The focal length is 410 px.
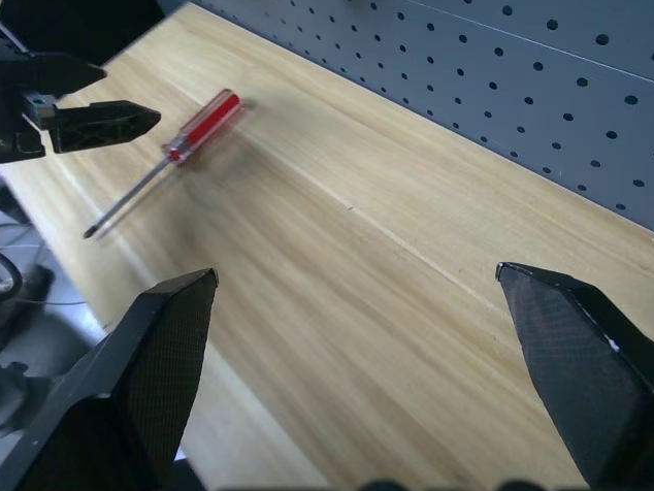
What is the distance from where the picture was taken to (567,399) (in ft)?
0.25

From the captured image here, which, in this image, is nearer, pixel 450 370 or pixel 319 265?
pixel 450 370

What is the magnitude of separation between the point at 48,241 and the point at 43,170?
96 mm

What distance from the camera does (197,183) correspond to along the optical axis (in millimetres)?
344

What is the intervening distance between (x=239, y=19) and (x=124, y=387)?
462 millimetres

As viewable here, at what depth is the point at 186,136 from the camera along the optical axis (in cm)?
34.8

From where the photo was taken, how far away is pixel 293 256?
0.29 meters

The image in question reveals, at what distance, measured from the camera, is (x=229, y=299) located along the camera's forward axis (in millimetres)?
284

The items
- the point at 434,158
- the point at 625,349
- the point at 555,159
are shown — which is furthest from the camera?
the point at 434,158

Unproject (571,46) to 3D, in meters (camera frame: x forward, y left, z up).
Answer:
(0.196, -0.119, 0.097)

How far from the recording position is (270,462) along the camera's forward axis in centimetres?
23.1

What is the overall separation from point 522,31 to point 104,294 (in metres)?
0.33

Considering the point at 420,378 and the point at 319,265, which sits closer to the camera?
the point at 420,378

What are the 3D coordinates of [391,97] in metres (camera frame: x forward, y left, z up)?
(0.336, -0.054, 0.123)

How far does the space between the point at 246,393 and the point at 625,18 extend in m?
0.27

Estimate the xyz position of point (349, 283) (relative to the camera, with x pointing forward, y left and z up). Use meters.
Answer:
(0.272, -0.015, -0.025)

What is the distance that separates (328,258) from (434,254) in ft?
0.23

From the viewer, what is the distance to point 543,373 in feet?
0.28

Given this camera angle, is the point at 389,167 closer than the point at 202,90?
Yes

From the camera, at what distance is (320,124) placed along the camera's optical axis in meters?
0.34

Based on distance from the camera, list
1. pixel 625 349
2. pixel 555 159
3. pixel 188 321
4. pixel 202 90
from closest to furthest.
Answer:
1. pixel 625 349
2. pixel 188 321
3. pixel 555 159
4. pixel 202 90

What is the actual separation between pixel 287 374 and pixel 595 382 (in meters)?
0.20

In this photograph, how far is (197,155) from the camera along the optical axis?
36.0 cm
